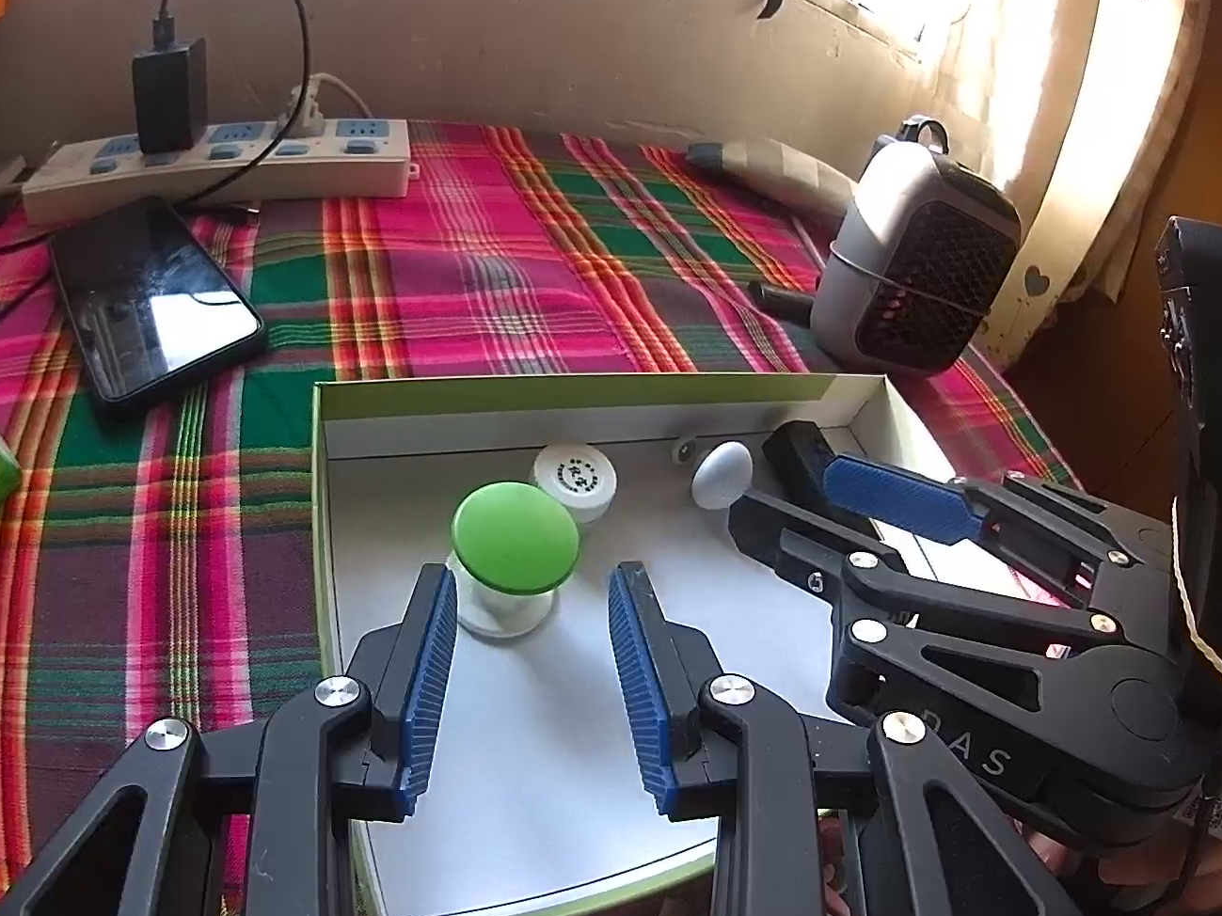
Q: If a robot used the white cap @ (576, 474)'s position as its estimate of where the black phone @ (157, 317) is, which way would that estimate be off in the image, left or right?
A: right
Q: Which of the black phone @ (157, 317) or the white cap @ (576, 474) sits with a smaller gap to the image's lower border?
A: the white cap
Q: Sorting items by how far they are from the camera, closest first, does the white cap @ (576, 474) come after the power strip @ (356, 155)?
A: no
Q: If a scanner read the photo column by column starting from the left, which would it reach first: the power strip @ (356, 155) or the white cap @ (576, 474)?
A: the power strip
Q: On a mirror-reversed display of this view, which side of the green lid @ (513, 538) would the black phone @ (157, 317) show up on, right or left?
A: right
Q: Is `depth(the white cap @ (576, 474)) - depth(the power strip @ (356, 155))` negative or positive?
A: negative
